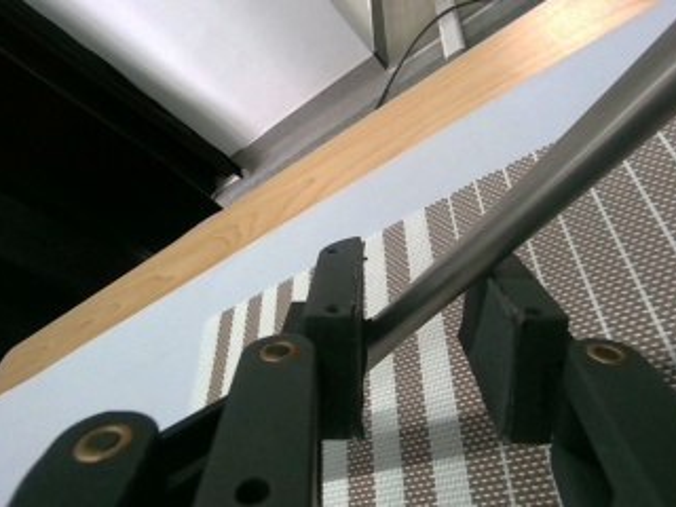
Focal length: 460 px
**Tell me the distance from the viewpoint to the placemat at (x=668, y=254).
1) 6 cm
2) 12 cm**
2

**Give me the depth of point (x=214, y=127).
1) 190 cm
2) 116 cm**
1

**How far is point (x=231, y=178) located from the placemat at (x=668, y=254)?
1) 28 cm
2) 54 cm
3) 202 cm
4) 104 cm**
3

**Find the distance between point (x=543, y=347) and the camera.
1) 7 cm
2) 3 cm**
1

